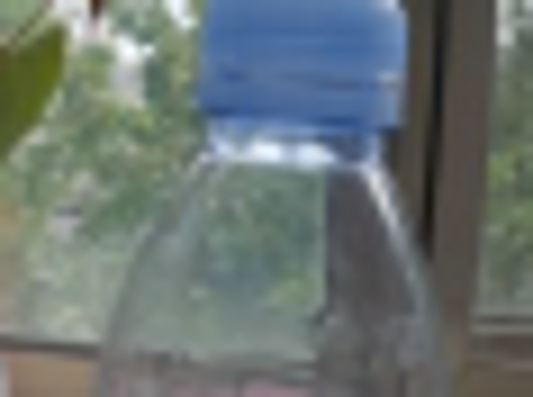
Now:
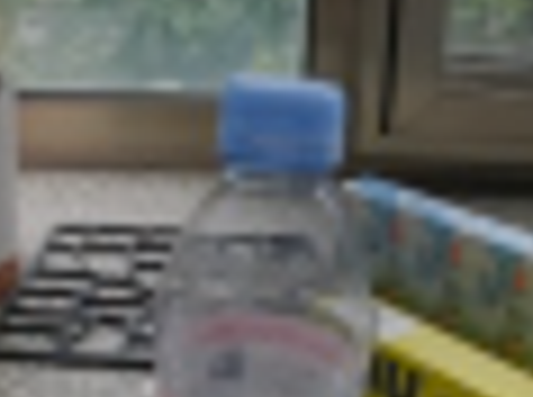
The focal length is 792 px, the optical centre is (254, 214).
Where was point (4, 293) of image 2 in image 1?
out of view
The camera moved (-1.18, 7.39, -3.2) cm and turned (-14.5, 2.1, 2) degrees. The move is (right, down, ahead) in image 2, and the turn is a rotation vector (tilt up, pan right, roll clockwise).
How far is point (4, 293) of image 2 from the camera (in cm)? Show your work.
In image 1: out of view, so can't triangulate
Depth by eye ≈ 56.0 cm
